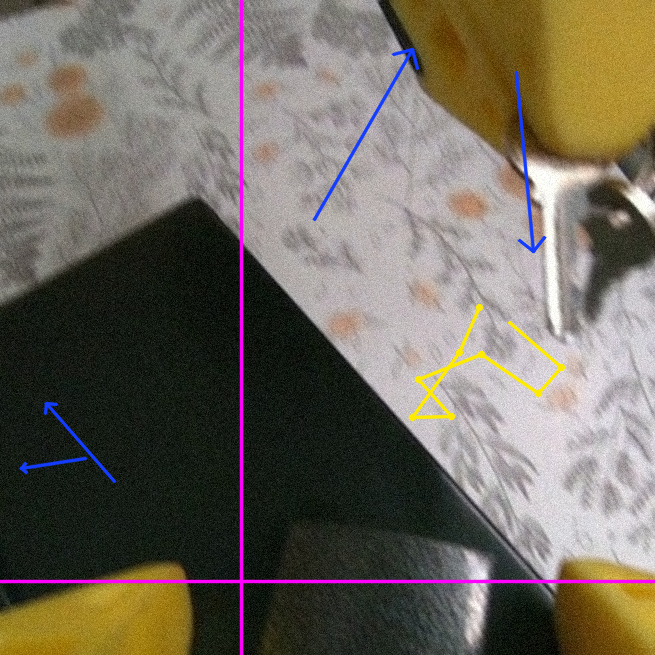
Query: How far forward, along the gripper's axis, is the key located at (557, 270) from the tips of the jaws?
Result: 11 millimetres
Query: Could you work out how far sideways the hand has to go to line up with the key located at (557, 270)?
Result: right 24 millimetres
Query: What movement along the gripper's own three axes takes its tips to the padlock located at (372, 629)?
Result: left 1 millimetre, down 1 millimetre and back 7 millimetres
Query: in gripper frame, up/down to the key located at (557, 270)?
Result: up 47 millimetres
